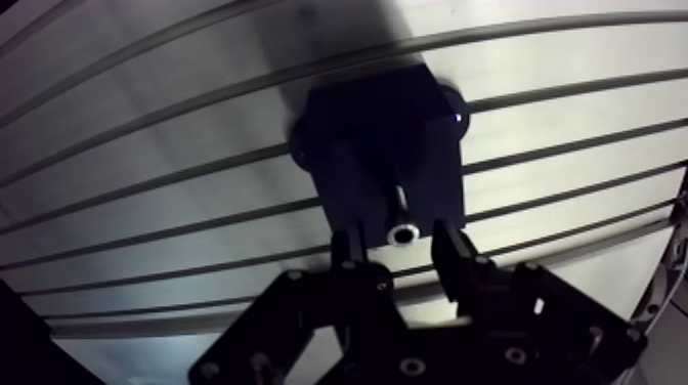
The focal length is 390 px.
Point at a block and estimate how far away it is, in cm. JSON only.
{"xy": [358, 133], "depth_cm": 18.0}
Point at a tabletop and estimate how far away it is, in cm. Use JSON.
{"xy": [573, 133], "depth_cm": 25.1}
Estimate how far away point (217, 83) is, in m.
0.230
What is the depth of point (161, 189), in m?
0.283
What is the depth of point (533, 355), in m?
0.079
